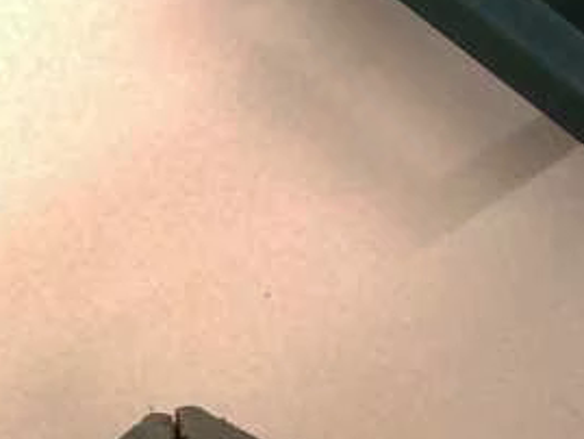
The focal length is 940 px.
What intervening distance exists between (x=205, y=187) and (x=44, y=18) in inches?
3.20

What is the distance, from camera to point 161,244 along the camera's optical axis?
32.1cm

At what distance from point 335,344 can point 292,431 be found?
0.034 m

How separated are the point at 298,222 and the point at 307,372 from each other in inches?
2.05

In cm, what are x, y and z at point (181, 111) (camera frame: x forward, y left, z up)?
(33.0, 3.9, 3.7)

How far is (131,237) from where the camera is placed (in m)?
0.319

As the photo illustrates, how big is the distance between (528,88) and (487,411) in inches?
4.46

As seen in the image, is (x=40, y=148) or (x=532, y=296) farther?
(x=532, y=296)

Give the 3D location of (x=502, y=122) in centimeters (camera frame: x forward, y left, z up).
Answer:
(35.9, -7.2, 3.4)

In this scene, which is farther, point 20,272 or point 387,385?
point 387,385

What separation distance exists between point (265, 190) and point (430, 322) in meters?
0.074

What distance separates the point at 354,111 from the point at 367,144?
0.012 meters

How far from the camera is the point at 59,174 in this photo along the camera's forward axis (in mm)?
316

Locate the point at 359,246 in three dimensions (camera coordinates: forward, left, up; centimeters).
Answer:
(33.9, -2.2, -1.0)

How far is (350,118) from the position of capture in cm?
34.5

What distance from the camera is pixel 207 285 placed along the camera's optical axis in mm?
323

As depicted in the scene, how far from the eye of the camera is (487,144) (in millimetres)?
356

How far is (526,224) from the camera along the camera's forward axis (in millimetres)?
355

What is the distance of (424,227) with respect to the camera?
34.6cm

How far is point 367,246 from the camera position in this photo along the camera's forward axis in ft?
1.114

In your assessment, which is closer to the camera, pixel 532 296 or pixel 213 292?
pixel 213 292
